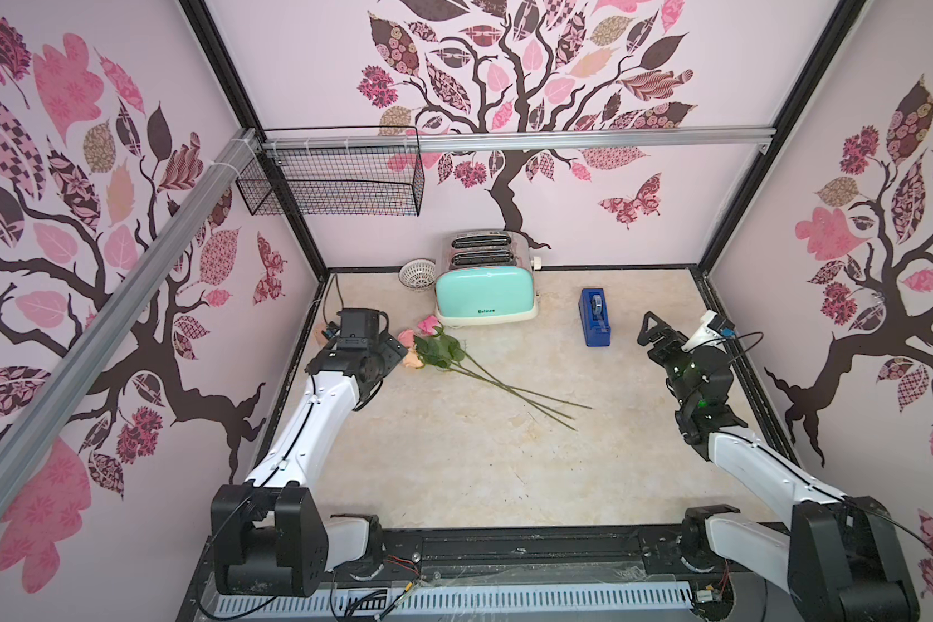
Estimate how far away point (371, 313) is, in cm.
67.9
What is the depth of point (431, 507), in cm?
81.4
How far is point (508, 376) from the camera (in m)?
1.003
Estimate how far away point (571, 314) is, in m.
1.123
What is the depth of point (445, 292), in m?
1.012
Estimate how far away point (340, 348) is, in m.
0.648
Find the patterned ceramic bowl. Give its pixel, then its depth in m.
(416, 273), 1.190 m
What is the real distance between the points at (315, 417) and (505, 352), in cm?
60.1
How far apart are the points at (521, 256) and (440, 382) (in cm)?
37.4
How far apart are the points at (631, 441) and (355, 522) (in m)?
0.589
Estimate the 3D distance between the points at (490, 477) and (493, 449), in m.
0.059
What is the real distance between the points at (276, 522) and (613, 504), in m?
0.646
